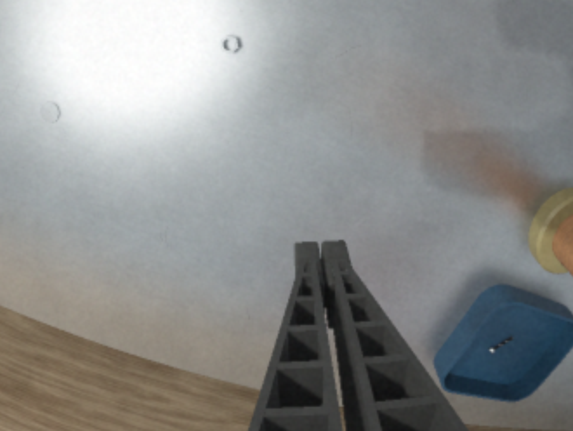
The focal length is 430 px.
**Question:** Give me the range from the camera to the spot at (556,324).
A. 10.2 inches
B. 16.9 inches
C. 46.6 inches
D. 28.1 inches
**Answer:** B

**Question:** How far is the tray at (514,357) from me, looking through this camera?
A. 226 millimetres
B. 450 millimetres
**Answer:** B

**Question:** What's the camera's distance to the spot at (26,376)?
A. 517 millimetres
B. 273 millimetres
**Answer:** A

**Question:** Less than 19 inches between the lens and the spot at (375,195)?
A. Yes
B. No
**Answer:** A

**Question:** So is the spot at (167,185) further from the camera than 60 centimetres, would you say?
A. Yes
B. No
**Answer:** B

